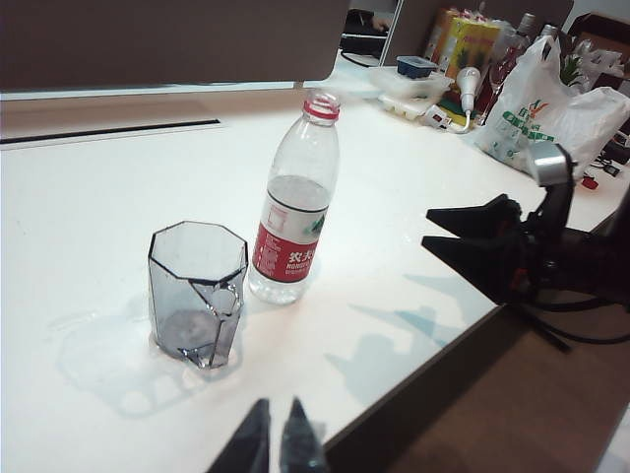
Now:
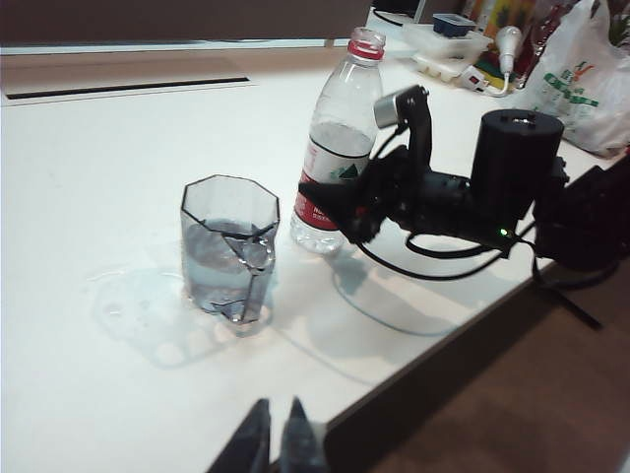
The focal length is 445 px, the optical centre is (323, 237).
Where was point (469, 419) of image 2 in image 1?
[448, 451]
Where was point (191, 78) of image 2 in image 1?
[162, 121]
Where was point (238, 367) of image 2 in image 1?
[207, 413]
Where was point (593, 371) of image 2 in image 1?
[567, 397]
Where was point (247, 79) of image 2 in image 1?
[218, 121]
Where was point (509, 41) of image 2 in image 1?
[469, 81]
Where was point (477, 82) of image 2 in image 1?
[441, 120]
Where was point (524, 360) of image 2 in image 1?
[500, 388]
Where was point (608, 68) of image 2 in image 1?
[562, 106]
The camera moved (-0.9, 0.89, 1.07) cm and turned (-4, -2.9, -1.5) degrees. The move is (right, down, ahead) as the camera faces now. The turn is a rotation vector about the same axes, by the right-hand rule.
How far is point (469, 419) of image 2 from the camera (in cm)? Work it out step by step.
Same point in image 1: (448, 451)
Lens distortion: small
Corrected for the turn = (448, 451) rotated by (4, 2.9, 1.5) degrees = (463, 420)
Shift in x = 463 - 469 = -6 px, too small to triangulate
Depth ≈ 119.2 cm
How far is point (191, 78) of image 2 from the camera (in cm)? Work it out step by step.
Same point in image 1: (162, 121)
Lens distortion: small
Corrected for the turn = (162, 121) rotated by (4, 2.9, 1.5) degrees = (187, 85)
Shift in y = 85 - 78 = 7 px, too small to triangulate
Depth ≈ 75.3 cm
